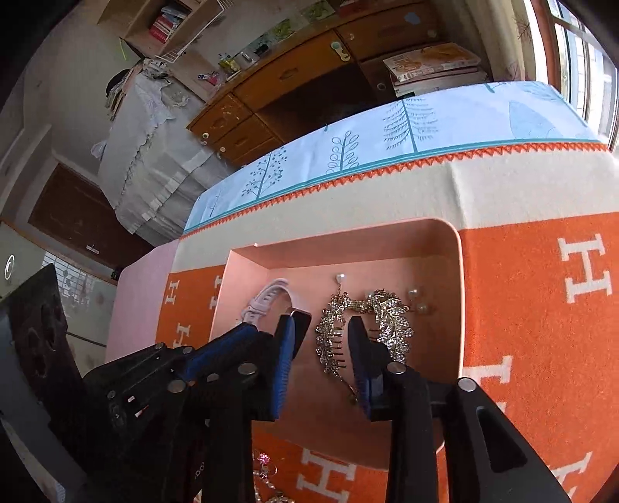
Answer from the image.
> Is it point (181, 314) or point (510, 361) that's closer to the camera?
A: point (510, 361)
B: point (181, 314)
A
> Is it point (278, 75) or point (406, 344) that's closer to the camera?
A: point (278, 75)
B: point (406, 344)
B
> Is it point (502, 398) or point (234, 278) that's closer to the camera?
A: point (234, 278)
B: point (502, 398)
B
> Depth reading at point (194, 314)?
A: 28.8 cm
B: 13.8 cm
A
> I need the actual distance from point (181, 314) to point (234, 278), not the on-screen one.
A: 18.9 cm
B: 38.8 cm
A
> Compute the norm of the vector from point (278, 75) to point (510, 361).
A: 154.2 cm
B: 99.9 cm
B
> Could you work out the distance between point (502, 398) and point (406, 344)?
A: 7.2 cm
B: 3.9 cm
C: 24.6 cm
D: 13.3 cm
A
